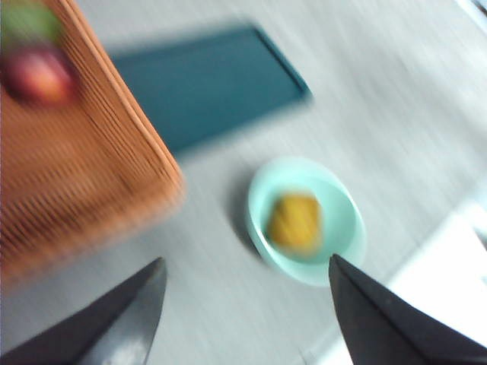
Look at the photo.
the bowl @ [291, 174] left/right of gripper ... right
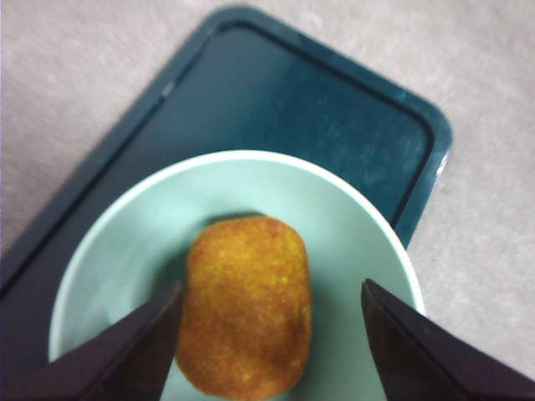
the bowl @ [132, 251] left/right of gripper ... left
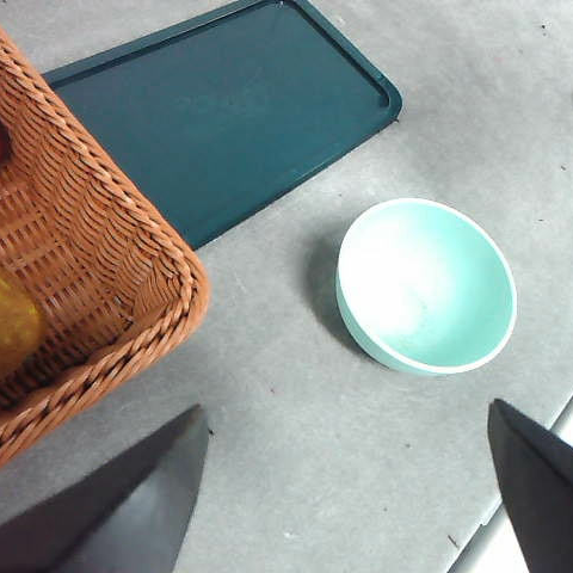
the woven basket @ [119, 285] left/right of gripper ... left
